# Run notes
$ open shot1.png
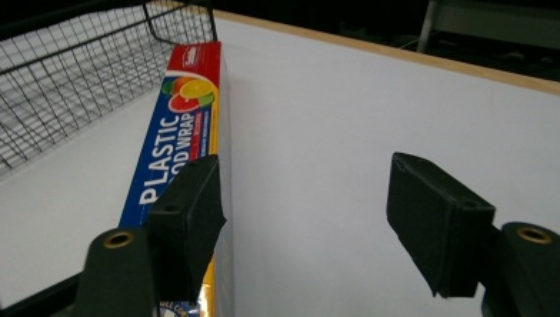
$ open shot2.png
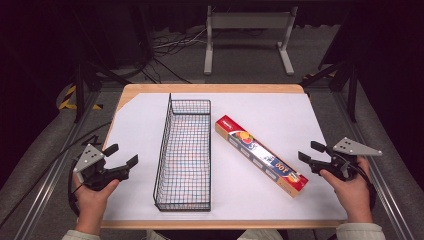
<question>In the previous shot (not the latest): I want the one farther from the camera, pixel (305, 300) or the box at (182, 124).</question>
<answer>The box at (182, 124)</answer>
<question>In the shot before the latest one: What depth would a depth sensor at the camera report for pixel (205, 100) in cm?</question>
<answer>Around 24.6 centimeters</answer>
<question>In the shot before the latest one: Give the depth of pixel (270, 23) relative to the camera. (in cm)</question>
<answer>Around 50.0 centimeters</answer>
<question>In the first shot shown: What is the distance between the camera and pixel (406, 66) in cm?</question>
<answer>Around 38.2 centimeters</answer>
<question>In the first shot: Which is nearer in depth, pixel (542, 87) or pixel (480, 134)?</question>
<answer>Pixel (480, 134)</answer>
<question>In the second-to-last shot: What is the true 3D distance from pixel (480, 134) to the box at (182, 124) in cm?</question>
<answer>Around 26.5 centimeters</answer>
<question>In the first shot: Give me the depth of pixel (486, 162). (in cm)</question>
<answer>Around 26.3 centimeters</answer>
